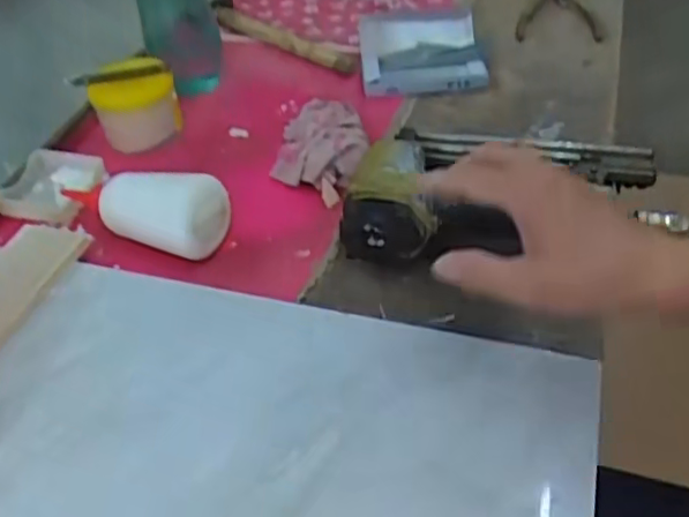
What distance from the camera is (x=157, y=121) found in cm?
67.0

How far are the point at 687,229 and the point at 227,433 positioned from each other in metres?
0.346

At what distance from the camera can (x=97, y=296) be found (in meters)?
0.515

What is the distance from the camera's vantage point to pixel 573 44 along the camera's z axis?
750 mm

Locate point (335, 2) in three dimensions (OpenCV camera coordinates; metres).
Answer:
(-0.012, -0.326, 0.899)

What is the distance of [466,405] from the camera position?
0.429 meters

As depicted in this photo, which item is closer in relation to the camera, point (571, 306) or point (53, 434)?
point (571, 306)

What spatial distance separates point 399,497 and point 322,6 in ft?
2.226

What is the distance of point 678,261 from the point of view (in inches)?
14.09

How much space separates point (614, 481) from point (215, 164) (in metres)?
0.502

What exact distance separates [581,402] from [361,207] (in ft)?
0.637

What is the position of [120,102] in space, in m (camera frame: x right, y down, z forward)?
(-0.207, -0.144, 0.651)

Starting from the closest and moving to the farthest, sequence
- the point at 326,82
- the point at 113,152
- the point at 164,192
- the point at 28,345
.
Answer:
the point at 28,345 → the point at 164,192 → the point at 113,152 → the point at 326,82

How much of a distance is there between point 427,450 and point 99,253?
32.9 cm

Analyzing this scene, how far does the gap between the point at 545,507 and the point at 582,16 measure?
613 mm

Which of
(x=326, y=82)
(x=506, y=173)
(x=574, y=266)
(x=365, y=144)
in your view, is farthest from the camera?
(x=326, y=82)

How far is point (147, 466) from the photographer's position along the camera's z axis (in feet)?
1.352

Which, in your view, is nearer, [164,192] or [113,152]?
[164,192]

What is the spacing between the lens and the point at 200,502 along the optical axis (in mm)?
394

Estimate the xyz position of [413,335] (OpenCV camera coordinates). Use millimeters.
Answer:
(46, 51, 468)

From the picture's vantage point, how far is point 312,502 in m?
0.393

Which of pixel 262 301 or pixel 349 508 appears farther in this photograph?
pixel 262 301

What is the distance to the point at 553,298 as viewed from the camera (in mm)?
376
